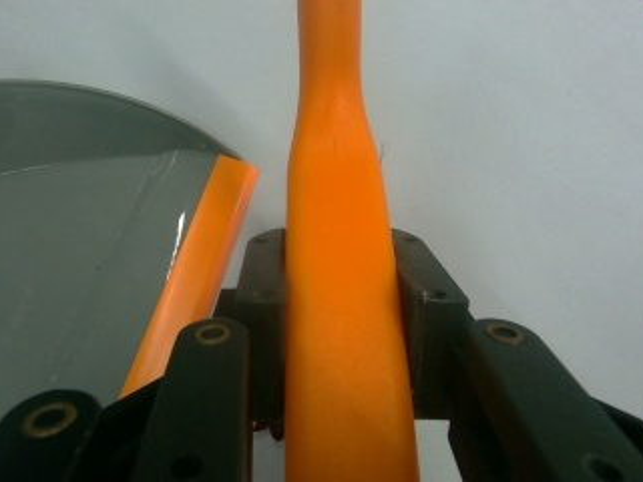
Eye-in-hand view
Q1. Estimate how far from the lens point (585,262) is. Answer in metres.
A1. 0.169

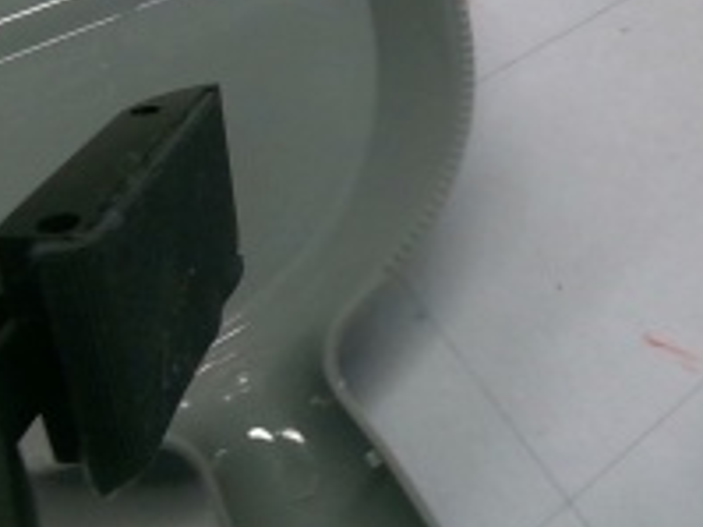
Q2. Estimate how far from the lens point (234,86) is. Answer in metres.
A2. 0.194

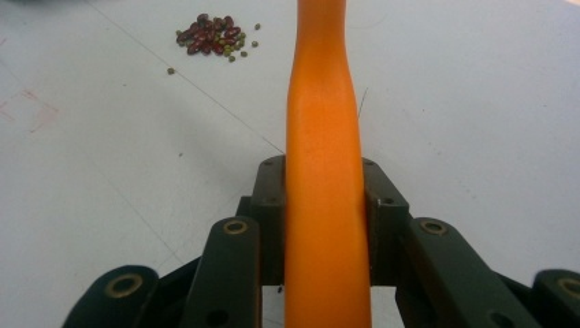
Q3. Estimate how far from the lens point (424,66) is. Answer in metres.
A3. 0.241

